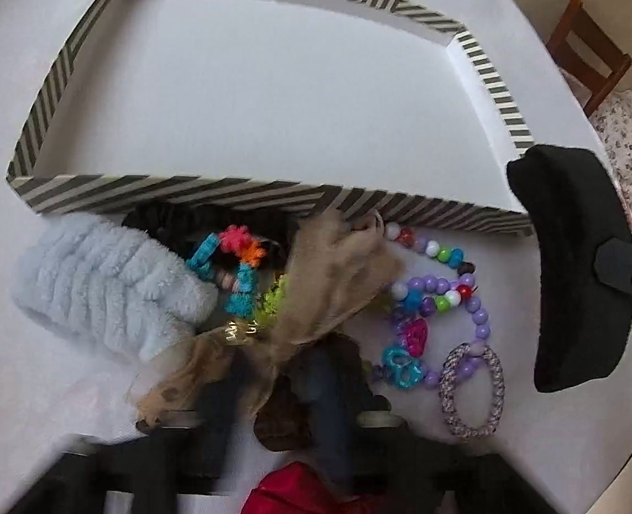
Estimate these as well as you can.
Prompt: How far is the spot at pixel (333, 505) from me, looking through this camera?
Options: 12 centimeters | 7 centimeters
Response: 12 centimeters

Prompt: How far away from the viewer does the spot at pixel (520, 435) sit?
Options: 18 centimeters | 6 centimeters | 10 centimeters
Response: 18 centimeters

Prompt: Which one is more in the foreground, the spot at pixel (306, 479) or the spot at pixel (505, 444)?
Options: the spot at pixel (505, 444) | the spot at pixel (306, 479)
Response: the spot at pixel (306, 479)

Prompt: From where this photo was taken, how far away is the spot at pixel (145, 291)?
Options: 66 centimeters | 20 centimeters | 11 centimeters | 36 centimeters
Response: 11 centimeters

Prompt: How far from the camera would you say the spot at pixel (286, 393) is?
Options: 20 centimeters | 11 centimeters
Response: 11 centimeters

Prompt: What's the camera depth reading for the spot at pixel (428, 167)?
Options: 34 centimeters | 22 centimeters
Response: 22 centimeters

Prompt: how far the spot at pixel (520, 435) from the spot at pixel (428, 167)
Options: 167 centimeters | 20 centimeters | 40 centimeters | 82 centimeters
Response: 20 centimeters

